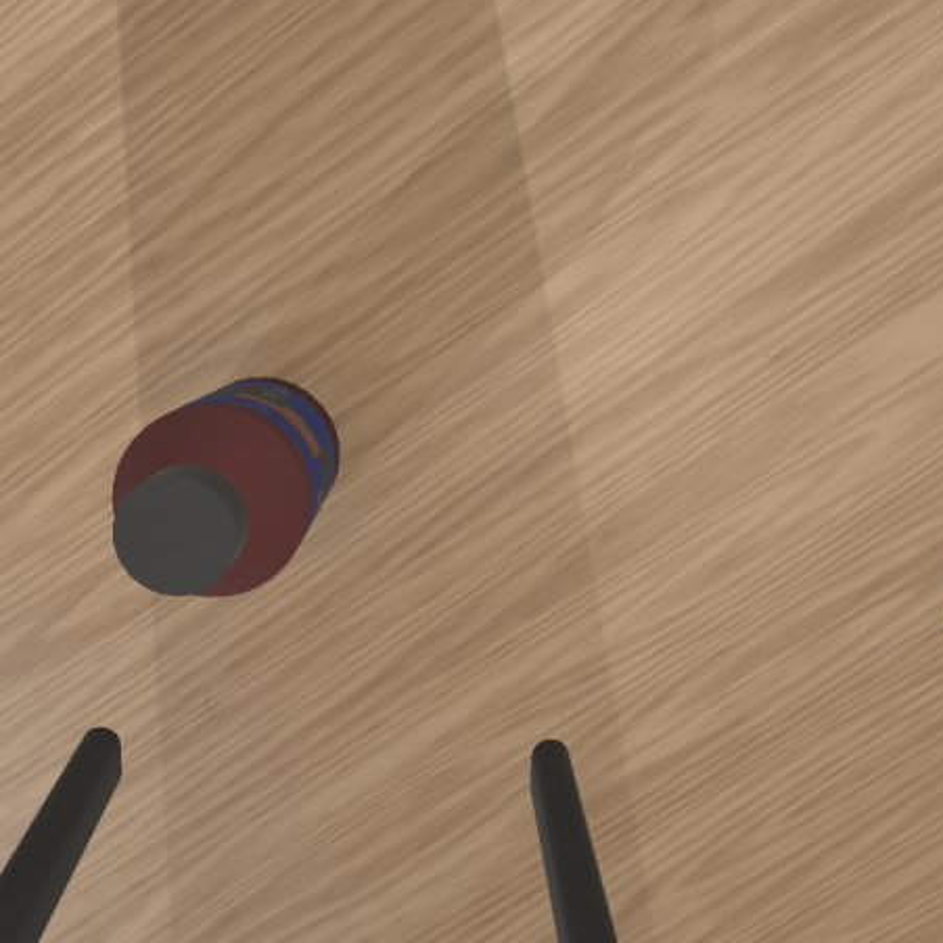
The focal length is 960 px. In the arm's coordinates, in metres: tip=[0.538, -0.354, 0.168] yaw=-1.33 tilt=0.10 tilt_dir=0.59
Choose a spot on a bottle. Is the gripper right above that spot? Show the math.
Bottle: at (224, 488)
Where the gripper would land: (403, 465)
Error right in the image ≈ -0.039 m
Error up in the image ≈ 0.013 m, ignoring height (the point only appears below the landing spot because of the viewpoint)
Image right, in the arm's axes = (cos(yaw), sin(yaw)) = (cos(-1.33), sin(-1.33)) = (0.238, -0.971)
Image up, in the arm's axes = (-sin(yaw), cos(yaw)) = (0.971, 0.238)
Move = error right × image right + error up × image up = -0.039 × (0.238, -0.971) + 0.013 × (0.971, 0.238) = (0.003, 0.041) m
New position = tip + move = (0.538, -0.354) + (0.003, 0.041) = (0.541, -0.313) m
Distance to move = √(0.003² + 0.041²) = 0.041 m
Lined up (within 0.02 m)? 0.041 ≥ 0.02, so no
